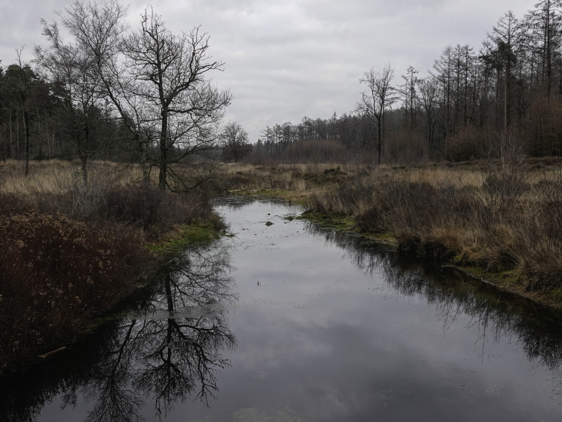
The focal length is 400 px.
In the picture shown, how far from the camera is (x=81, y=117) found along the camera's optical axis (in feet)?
47.2

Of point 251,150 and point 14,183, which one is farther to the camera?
point 251,150

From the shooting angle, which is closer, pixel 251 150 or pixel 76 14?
pixel 76 14

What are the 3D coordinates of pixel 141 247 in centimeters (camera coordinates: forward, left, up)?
(862, 301, -78)

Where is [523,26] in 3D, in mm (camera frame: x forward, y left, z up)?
(32338, -19208, 14568)

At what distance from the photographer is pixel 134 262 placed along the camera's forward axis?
7349mm

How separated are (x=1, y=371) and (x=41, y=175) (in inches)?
528

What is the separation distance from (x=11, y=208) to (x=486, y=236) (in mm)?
9267

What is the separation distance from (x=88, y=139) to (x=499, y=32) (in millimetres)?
33172

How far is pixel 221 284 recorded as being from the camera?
7677mm

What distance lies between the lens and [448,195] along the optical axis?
11.1 metres

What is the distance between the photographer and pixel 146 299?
6.69 metres

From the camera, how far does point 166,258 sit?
374 inches

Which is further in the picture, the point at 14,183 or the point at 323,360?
the point at 14,183

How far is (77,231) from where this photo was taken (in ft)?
21.2

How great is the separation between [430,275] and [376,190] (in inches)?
283

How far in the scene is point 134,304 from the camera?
21.0 feet

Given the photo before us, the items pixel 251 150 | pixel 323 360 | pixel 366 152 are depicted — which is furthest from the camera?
pixel 251 150

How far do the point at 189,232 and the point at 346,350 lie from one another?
27.1 feet

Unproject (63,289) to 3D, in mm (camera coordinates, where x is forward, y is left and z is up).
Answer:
(5112, 2785, -1007)

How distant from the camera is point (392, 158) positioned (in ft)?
120

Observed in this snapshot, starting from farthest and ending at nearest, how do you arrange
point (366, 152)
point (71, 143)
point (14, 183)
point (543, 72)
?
point (366, 152) > point (543, 72) > point (71, 143) > point (14, 183)

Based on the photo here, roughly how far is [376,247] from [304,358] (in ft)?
21.8
